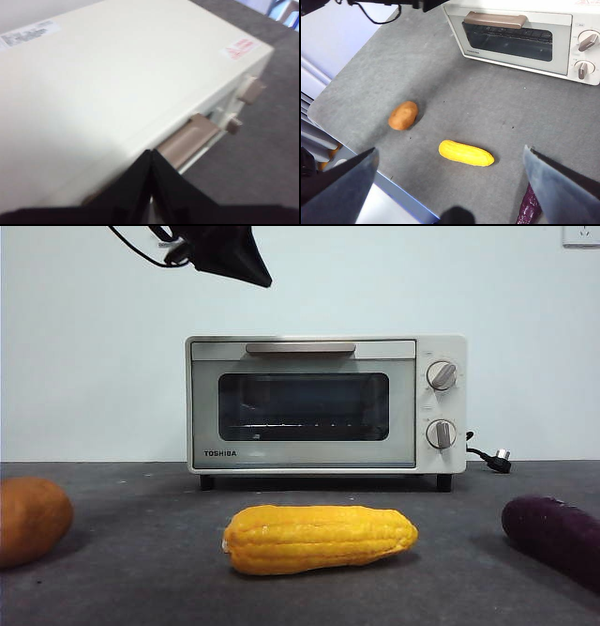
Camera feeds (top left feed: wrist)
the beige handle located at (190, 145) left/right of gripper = Right
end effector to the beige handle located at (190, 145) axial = 4 in
